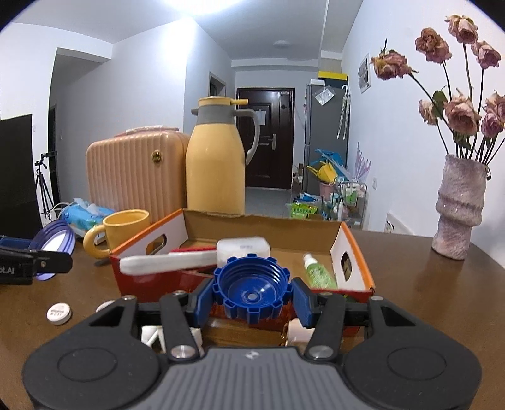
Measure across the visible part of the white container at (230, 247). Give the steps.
Physical size ≈ 6.4 cm
Edge pixels: (217, 254), (268, 243)
Apparent size = √((268 − 217)² + (254 − 243)²) = 52 px
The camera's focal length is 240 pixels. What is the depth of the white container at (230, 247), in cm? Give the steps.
Distance from the camera = focal length × physical size / apparent size = 240 × 6.4 / 52 = 29.5 cm
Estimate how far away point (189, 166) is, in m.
0.498
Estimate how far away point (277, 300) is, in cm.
12.8
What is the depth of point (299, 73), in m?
3.840
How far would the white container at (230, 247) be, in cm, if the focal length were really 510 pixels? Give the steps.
Distance from the camera = focal length × physical size / apparent size = 510 × 6.4 / 52 = 62.8 cm
